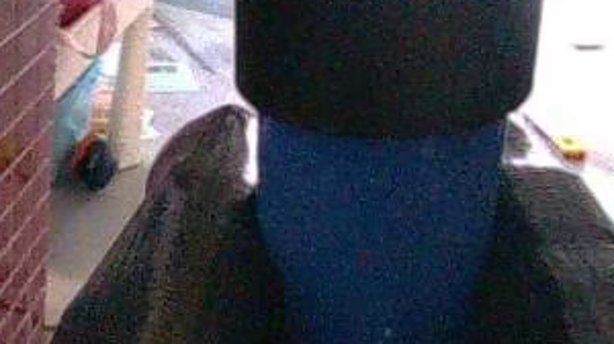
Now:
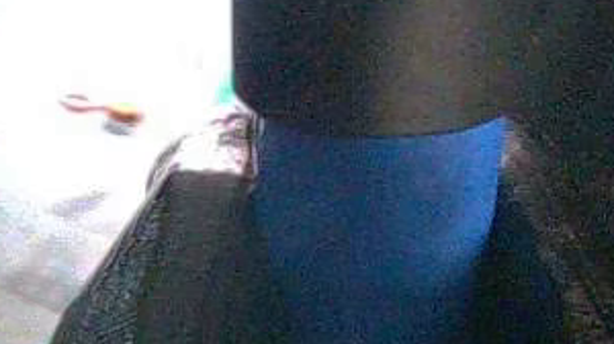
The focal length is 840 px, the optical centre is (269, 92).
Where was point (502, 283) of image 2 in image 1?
on the gripper
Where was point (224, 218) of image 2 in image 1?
on the gripper
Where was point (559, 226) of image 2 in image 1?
on the gripper
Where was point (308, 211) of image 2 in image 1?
on the gripper
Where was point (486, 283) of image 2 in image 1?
on the gripper
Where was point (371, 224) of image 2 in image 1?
moved
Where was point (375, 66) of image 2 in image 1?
moved
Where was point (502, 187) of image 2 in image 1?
on the gripper
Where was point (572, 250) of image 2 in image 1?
on the gripper
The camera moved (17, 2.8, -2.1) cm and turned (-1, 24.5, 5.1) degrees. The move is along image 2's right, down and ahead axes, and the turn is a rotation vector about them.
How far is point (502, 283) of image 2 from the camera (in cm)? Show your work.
Same point in image 1: it moves with the camera, so can't triangulate
Depth ≈ 7.0 cm
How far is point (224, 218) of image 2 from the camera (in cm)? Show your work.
Same point in image 1: it moves with the camera, so can't triangulate
Depth ≈ 7.2 cm
